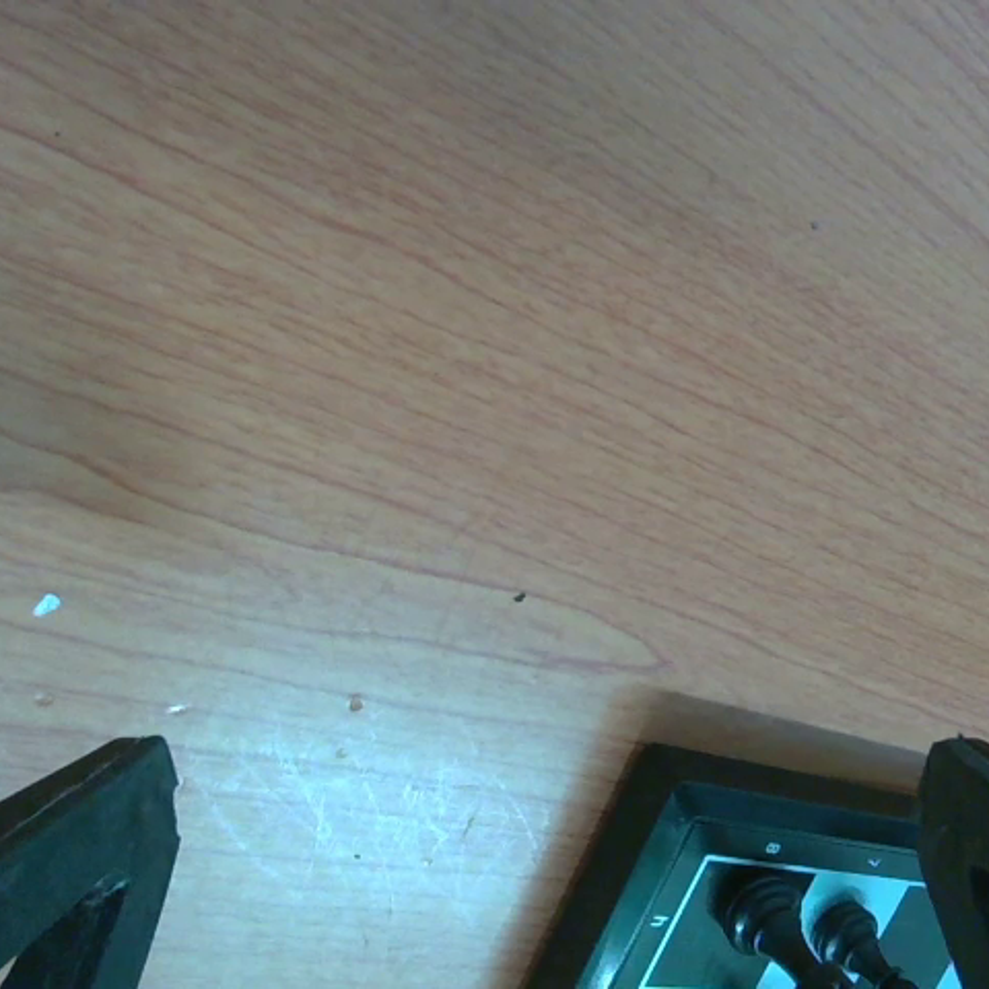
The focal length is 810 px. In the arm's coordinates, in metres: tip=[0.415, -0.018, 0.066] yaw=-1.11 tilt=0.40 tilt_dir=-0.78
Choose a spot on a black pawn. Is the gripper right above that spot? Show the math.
Black pawn: at (845, 936)
Where the gripper would land: (437, 612)
Error right in the picture ~ 0.082 m
Error up in the picture ~ -0.084 m
Picture right, in the arm's axes = (cos(yaw), sin(yaw)) = (cos(-1.11), sin(-1.11)) = (0.445, -0.896)
Picture up, in the arm's axes = (-sin(yaw), cos(yaw)) = (0.896, 0.445)
Move = error right * picture right + error up * picture up = 0.082 * (0.445, -0.896) + (-0.084) * (0.896, 0.445) = (-0.039, -0.111) m
New position = tip + move = (0.415, -0.018) + (-0.039, -0.111) = (0.376, -0.129) m
Distance to move = sqrt((-0.039)**2 + (-0.111)**2) = 0.118 m
Lined up (within 0.02 m)? 0.118 >= 0.02, so no
